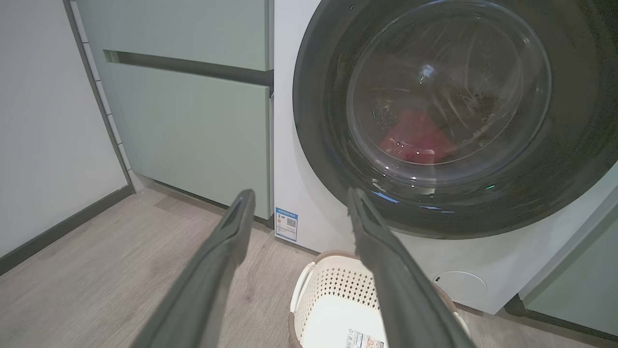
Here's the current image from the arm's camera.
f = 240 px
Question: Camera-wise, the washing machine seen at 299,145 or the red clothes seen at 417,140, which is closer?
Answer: the red clothes

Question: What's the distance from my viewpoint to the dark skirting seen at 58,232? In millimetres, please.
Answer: approximately 722 millimetres

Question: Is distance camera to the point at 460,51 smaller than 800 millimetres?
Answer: yes

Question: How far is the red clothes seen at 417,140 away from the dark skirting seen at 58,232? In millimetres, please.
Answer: approximately 1078 millimetres

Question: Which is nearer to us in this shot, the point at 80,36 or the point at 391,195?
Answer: the point at 391,195

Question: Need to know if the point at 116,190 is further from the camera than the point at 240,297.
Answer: yes

